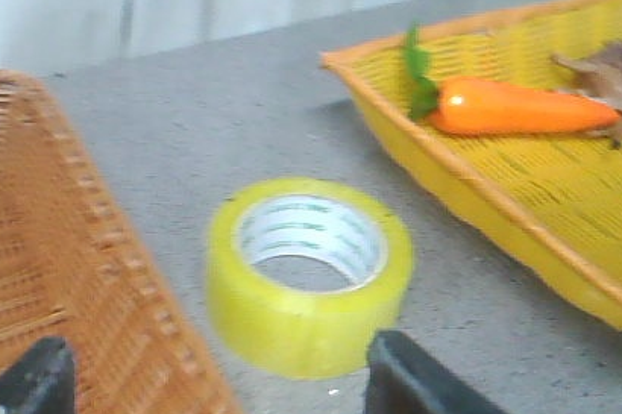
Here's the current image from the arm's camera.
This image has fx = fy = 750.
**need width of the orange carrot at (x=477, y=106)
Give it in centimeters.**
3.2 cm

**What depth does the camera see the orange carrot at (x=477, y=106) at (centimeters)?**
52.5 cm

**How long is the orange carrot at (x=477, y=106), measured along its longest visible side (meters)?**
0.128 m

